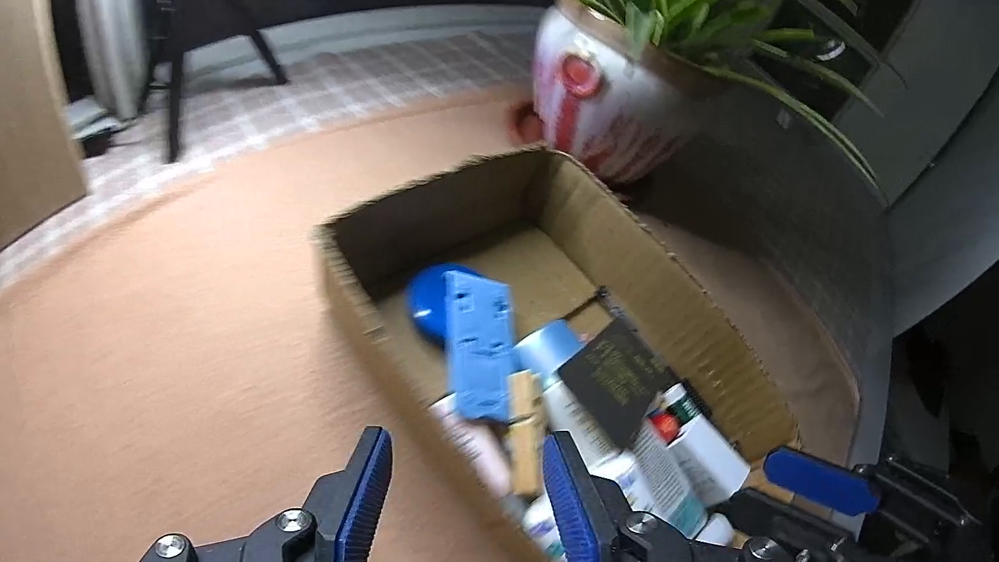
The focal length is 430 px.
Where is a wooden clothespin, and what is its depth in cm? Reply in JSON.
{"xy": [525, 398], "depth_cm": 20.3}
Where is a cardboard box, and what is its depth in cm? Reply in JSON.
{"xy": [525, 216], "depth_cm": 30.1}
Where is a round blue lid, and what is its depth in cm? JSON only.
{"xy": [428, 285], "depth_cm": 23.6}
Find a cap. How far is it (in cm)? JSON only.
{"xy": [552, 345], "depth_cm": 22.3}
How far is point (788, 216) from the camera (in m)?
0.472
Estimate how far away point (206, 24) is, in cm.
30.3
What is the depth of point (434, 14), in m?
0.474
